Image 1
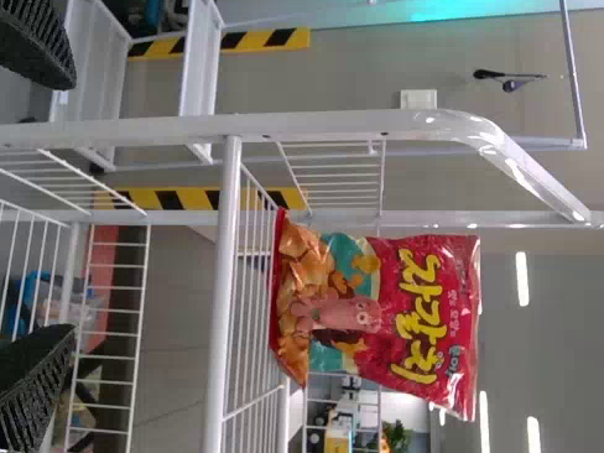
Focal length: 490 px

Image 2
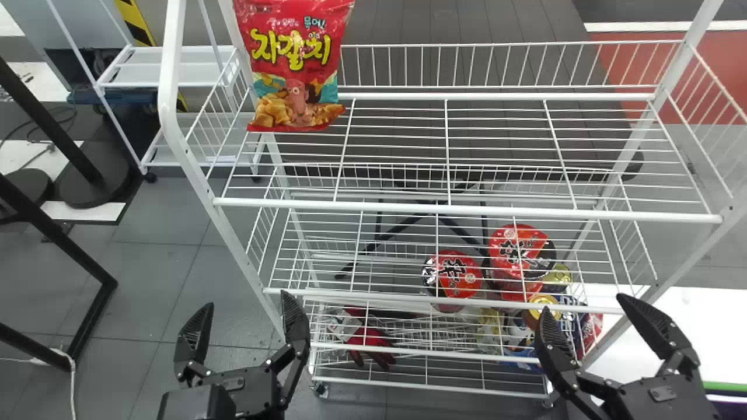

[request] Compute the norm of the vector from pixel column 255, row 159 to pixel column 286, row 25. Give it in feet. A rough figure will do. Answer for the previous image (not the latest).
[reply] 2 ft
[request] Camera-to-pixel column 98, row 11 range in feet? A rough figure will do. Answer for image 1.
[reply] 5 ft
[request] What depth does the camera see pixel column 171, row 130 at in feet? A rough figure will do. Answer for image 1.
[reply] 1 ft
